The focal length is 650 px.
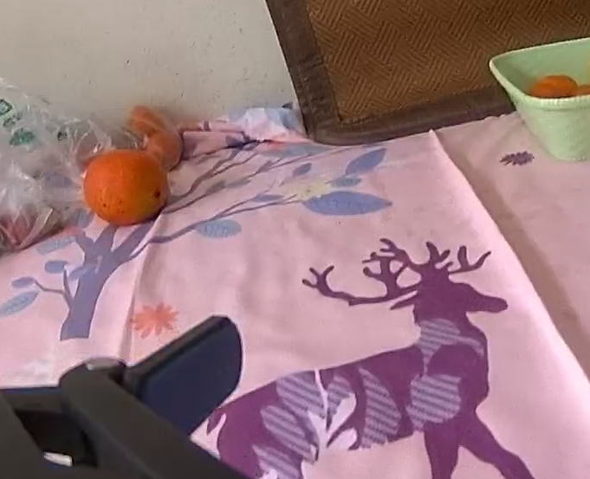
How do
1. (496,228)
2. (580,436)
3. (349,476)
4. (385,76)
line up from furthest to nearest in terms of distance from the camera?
(385,76) > (496,228) > (349,476) > (580,436)

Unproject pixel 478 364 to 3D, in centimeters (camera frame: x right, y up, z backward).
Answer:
(8.4, -6.0, -29.1)

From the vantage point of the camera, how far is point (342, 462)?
0.269 m

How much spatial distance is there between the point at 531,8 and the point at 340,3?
19.1 cm

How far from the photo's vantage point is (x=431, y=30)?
60.1 cm

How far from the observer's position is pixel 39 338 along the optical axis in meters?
0.415

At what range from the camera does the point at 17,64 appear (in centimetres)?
65.1

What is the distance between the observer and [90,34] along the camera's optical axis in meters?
0.635

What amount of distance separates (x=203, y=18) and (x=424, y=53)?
228 mm

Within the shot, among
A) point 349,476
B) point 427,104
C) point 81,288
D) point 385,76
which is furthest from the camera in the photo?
point 385,76

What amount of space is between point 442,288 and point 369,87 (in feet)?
1.101

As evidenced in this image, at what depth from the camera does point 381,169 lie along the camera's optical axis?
1.648ft

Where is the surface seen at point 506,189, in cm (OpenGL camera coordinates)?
(14.3, 3.3, -42.0)

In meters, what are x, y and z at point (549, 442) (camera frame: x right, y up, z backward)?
(0.100, -0.086, -0.242)

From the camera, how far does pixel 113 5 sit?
621 mm

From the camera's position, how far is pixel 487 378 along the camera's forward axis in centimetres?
28.2

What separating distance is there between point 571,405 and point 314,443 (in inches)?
4.49

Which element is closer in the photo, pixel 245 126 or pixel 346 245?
pixel 346 245

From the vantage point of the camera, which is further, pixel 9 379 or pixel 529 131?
pixel 529 131

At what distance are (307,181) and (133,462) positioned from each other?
1.480 feet

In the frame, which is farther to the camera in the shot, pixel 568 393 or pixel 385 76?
pixel 385 76

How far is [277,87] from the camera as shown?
0.660 metres

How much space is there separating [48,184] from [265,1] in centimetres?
27.6
